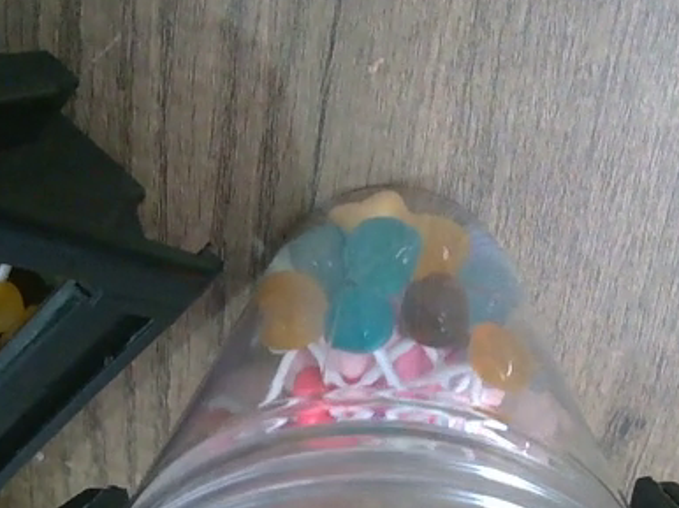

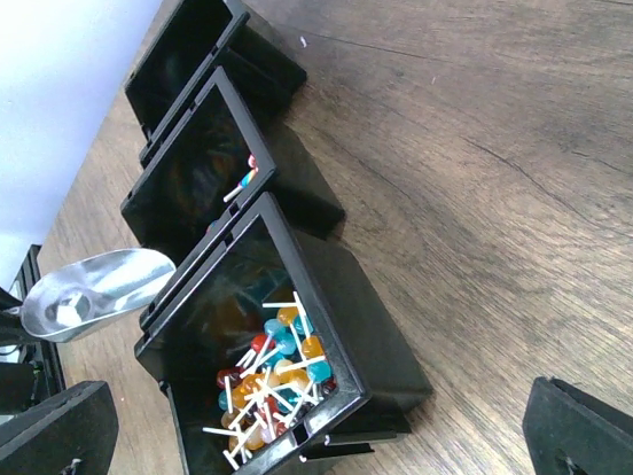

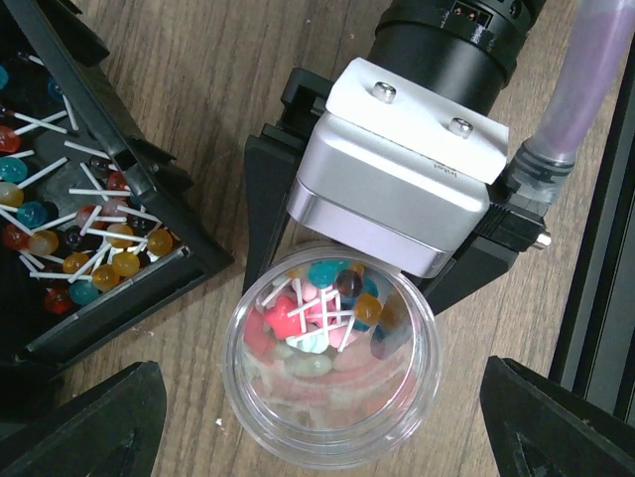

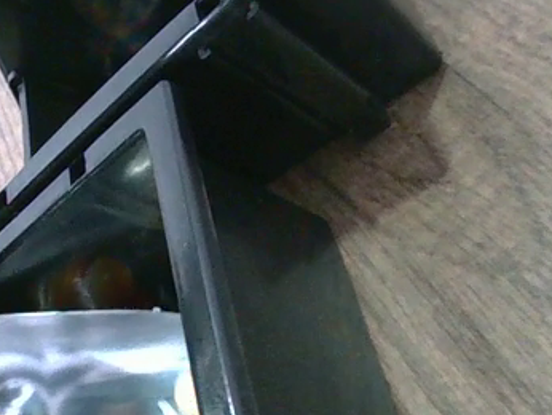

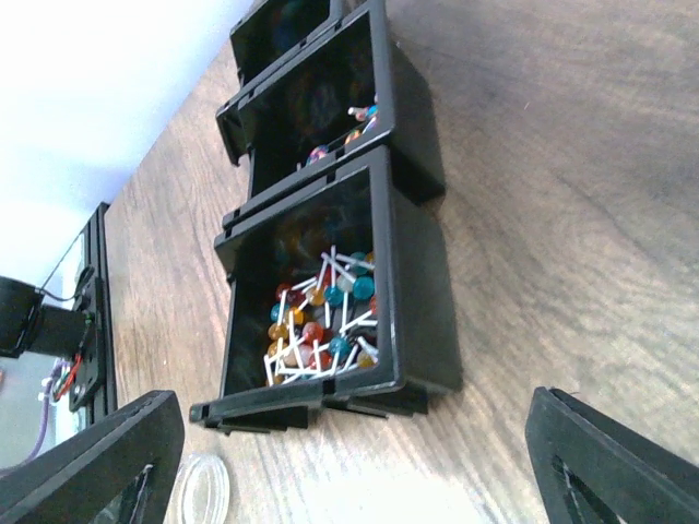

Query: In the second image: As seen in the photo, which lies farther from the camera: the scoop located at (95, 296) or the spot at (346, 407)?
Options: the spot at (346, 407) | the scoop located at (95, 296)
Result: the scoop located at (95, 296)
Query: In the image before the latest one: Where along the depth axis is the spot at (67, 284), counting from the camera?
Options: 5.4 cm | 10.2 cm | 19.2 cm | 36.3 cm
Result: 19.2 cm
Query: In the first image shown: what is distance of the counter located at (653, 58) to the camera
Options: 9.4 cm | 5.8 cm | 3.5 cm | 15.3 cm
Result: 15.3 cm
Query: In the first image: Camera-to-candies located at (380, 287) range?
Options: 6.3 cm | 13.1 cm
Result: 13.1 cm
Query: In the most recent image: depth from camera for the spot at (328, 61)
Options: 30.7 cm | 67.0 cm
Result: 30.7 cm
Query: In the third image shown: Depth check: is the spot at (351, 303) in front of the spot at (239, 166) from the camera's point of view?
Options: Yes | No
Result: Yes
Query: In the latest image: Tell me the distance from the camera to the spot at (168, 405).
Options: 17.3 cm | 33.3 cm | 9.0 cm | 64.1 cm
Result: 9.0 cm
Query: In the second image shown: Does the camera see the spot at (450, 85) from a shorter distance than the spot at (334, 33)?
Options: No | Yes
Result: Yes
